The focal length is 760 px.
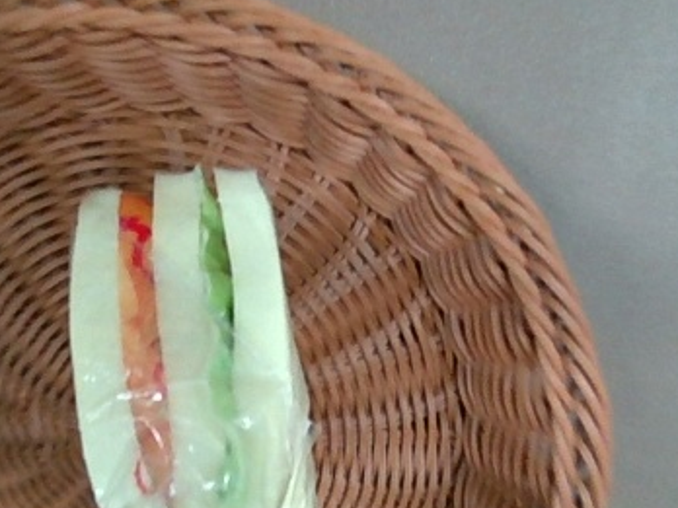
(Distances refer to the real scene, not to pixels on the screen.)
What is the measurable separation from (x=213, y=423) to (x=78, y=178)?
0.137m

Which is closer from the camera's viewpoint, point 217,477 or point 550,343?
point 217,477

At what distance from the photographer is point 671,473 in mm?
277

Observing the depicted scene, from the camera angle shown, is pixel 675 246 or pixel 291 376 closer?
pixel 291 376

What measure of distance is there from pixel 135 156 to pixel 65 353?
2.92 inches

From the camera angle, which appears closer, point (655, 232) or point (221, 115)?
point (221, 115)

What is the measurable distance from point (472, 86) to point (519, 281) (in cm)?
7.6

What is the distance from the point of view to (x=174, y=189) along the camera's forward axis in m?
0.179

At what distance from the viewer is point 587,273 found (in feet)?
0.862

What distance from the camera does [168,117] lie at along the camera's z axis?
0.801 feet

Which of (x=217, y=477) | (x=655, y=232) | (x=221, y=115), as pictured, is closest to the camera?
(x=217, y=477)

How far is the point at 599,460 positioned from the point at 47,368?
0.607 ft

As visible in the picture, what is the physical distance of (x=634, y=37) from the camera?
0.812 feet

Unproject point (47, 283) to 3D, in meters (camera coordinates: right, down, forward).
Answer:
(-0.101, 0.010, 0.257)

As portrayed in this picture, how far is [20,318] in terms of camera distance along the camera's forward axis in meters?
0.259

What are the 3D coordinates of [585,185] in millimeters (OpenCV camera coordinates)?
(82, -23, 257)

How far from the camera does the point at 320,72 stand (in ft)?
0.663

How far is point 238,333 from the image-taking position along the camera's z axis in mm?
156

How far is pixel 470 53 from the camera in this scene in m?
0.250

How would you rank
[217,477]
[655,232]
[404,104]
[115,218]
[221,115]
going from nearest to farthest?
1. [217,477]
2. [115,218]
3. [404,104]
4. [221,115]
5. [655,232]

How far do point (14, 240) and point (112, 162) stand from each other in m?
0.044

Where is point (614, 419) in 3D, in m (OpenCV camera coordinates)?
(0.099, 0.060, 0.273)

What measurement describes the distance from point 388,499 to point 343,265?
8.5 centimetres
